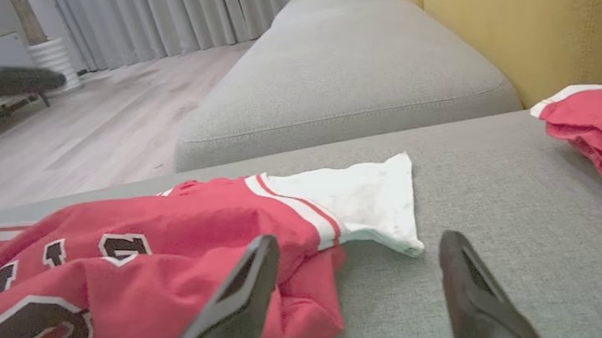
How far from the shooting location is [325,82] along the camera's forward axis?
2.156ft

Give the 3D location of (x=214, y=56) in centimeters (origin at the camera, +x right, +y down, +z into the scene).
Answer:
(-65.9, -87.2, 333.8)

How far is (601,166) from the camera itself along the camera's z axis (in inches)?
8.78

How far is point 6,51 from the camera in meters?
2.67

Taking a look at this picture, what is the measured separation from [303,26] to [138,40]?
305.8 cm

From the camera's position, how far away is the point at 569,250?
193mm

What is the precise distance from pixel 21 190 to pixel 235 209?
68.72 inches

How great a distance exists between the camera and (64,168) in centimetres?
172.4

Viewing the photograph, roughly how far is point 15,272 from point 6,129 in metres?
2.92

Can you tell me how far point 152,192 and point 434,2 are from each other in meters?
1.13

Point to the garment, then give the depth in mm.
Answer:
(102, 295), 160 mm

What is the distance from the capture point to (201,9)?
3634mm

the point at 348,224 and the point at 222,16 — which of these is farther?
the point at 222,16

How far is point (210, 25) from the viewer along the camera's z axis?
3676 millimetres

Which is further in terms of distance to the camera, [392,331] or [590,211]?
[590,211]

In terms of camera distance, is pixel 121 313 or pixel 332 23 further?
pixel 332 23

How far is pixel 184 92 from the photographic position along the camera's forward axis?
242.5 cm

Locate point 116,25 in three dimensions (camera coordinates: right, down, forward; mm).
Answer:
(-1554, -1213, 3749)
